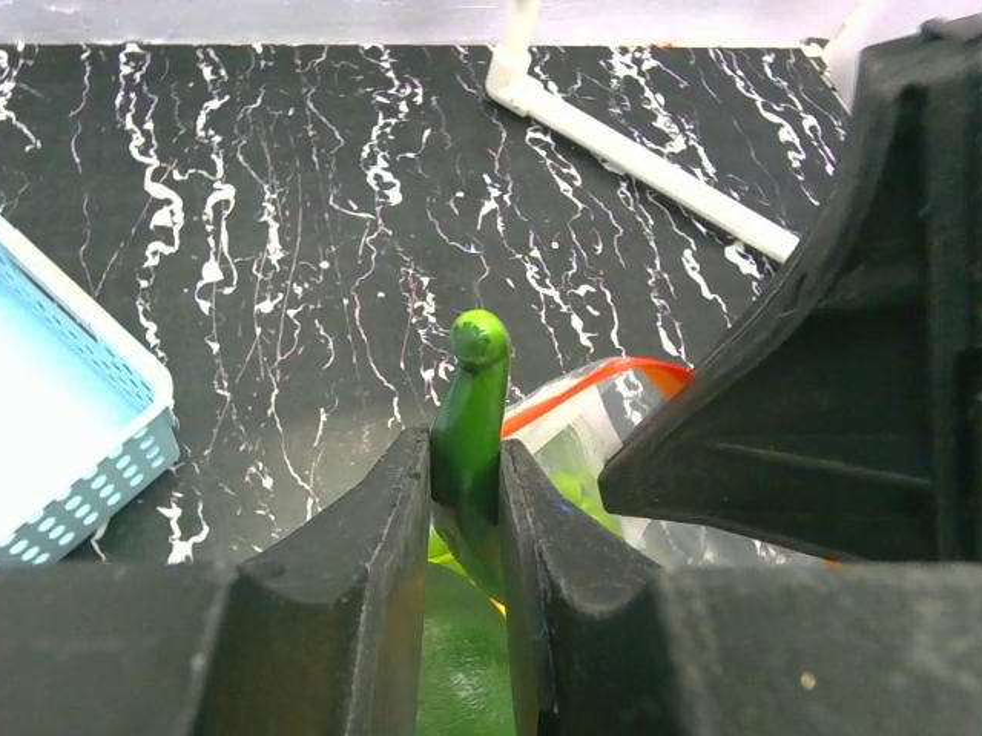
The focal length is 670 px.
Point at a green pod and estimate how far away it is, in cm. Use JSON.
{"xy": [470, 417], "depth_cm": 12.7}
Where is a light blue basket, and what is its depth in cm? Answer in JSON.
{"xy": [5, 420], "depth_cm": 39.3}
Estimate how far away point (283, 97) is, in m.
0.57
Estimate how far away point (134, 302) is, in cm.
45.2
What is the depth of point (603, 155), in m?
0.60
